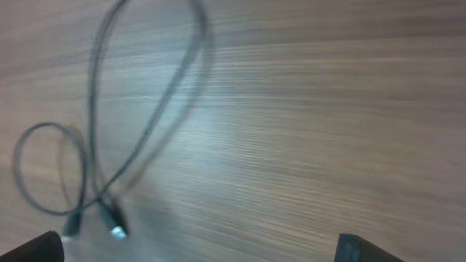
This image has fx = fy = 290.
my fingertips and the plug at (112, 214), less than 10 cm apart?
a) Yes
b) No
b) No

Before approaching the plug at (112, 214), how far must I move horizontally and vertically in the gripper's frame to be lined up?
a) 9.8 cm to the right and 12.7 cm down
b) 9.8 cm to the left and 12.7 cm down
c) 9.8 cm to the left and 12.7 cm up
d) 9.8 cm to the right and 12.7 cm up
b) 9.8 cm to the left and 12.7 cm down

